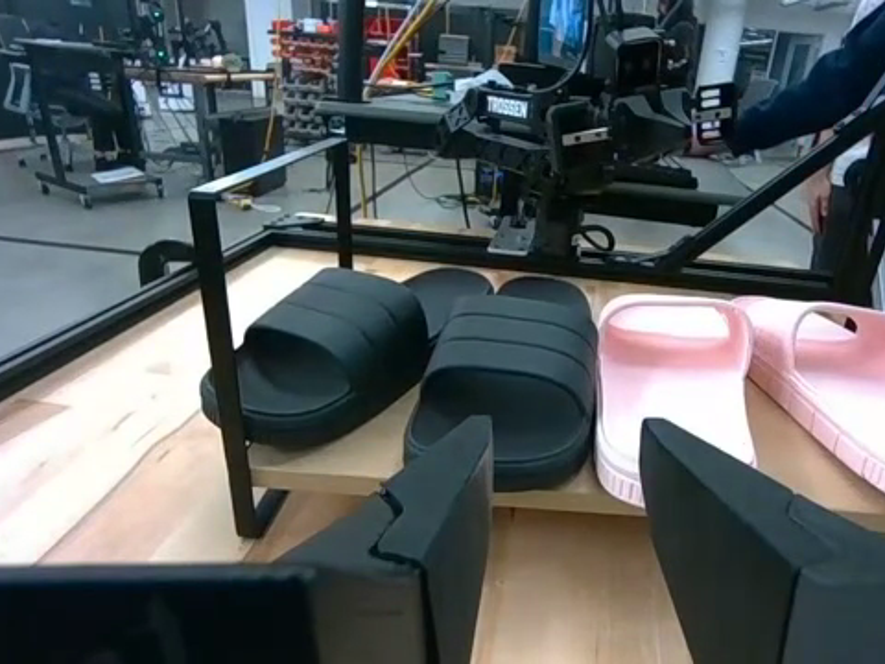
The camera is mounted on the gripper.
Measured against the pink slide at [843, 377] and the strap at [465, 356], the gripper tips sit closer to the strap.
